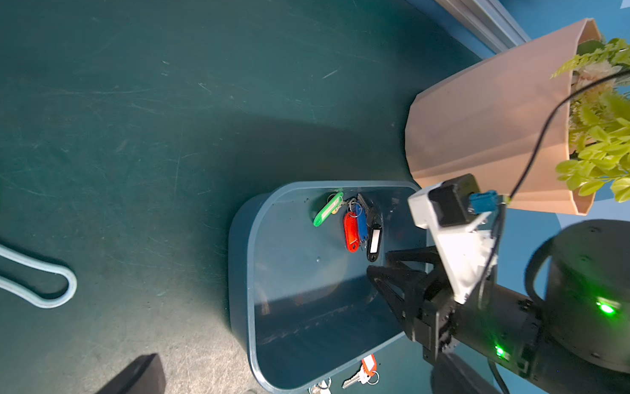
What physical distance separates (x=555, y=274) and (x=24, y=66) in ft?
1.190

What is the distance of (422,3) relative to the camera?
1.360 ft

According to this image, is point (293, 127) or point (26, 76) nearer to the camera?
point (26, 76)

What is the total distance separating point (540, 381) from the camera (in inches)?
8.43

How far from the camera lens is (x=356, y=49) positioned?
1.144 feet

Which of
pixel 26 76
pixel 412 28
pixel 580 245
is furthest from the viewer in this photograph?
pixel 412 28

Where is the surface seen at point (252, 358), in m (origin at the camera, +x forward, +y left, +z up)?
(0.205, 0.046, -0.109)

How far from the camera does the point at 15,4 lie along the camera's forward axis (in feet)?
0.529

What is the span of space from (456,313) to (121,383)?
25.9 cm

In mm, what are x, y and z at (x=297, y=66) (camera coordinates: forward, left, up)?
(296, 19, 127)

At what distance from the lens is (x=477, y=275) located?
0.803 ft

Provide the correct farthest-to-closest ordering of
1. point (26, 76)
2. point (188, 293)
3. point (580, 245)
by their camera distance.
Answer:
point (188, 293), point (580, 245), point (26, 76)

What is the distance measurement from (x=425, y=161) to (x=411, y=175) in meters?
0.038

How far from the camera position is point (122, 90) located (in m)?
0.199

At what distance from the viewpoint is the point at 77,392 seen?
0.628 ft

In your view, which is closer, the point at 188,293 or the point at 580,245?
the point at 580,245

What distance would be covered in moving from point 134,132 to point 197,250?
10.1 cm

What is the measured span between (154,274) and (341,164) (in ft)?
0.725

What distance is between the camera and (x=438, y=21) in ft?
1.496

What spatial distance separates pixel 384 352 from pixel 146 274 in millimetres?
342

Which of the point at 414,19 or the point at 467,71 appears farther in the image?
the point at 414,19

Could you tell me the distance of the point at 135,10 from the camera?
0.659 ft

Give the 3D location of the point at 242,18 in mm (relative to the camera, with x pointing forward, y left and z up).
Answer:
(255, 67, 153)
